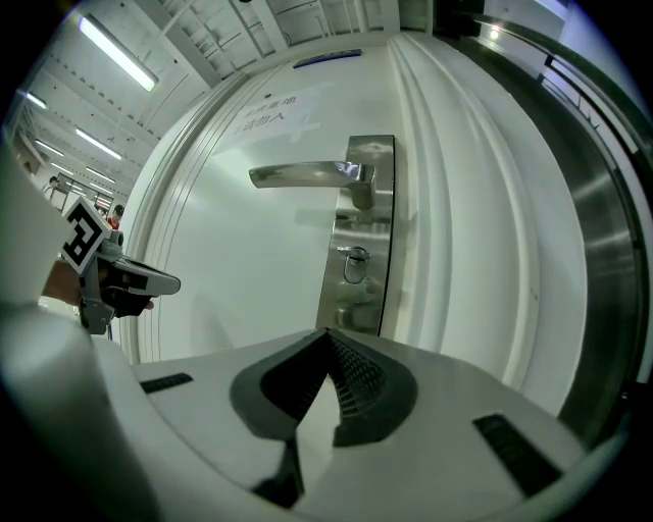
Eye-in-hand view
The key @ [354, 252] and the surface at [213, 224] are 275 mm apart.
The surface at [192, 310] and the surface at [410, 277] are 367 mm apart.
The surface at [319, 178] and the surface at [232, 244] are 187 mm apart.
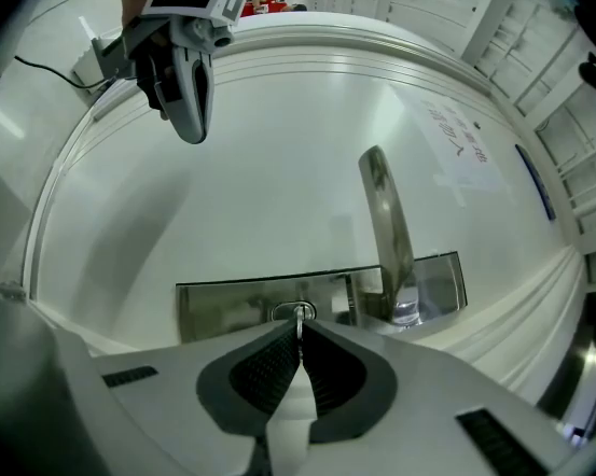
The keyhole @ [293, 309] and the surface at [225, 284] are 74 mm apart.
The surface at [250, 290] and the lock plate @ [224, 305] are 32 mm apart.
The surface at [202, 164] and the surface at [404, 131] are 330 mm apart.
